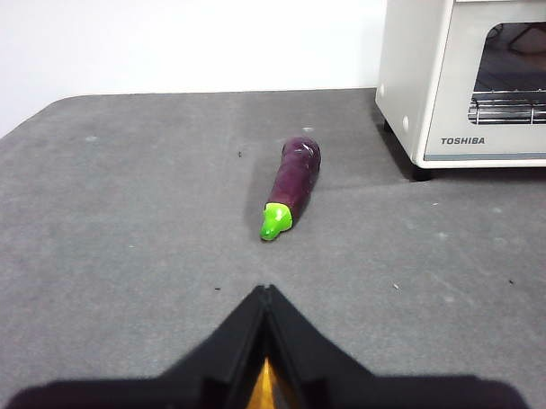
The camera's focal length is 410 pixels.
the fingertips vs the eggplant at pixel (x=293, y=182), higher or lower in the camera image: lower
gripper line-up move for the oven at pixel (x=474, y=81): 18.5 centimetres to the right, then 5.6 centimetres up
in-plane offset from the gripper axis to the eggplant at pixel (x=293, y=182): 2.6 centimetres to the right, then 3.5 centimetres down
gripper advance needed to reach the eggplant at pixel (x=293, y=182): 26.8 centimetres
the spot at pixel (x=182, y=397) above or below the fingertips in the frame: below
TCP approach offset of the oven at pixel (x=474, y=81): 27.9 centimetres
